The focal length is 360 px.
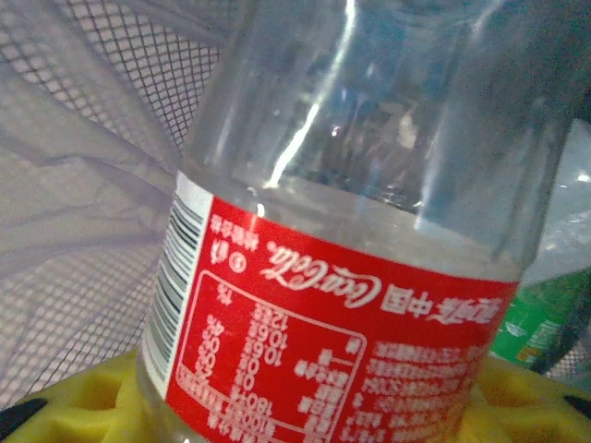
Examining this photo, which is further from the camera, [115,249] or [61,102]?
[115,249]

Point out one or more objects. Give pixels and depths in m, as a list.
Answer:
- red-label bottle (351, 276): 0.046 m

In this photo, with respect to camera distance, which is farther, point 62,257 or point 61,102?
point 62,257

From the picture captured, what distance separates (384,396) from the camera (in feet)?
0.156

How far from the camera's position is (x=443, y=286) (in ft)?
0.159

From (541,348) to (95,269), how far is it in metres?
0.220

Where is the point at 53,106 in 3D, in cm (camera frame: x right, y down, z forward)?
(-5.6, -2.7, 8.2)

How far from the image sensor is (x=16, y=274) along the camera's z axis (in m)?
0.095

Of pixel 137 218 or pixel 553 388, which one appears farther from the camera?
pixel 137 218

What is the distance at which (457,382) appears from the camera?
0.178 ft

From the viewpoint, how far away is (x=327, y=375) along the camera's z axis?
0.152 feet

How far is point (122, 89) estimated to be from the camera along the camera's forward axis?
9.4 centimetres

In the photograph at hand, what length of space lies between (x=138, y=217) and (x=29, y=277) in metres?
0.036

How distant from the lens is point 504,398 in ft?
0.231

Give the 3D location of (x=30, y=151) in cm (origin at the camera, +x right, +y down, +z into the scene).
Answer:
(-6.1, -1.7, 8.2)

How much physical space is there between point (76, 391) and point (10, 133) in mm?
56

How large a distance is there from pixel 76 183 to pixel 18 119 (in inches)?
0.93

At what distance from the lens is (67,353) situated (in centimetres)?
11.1
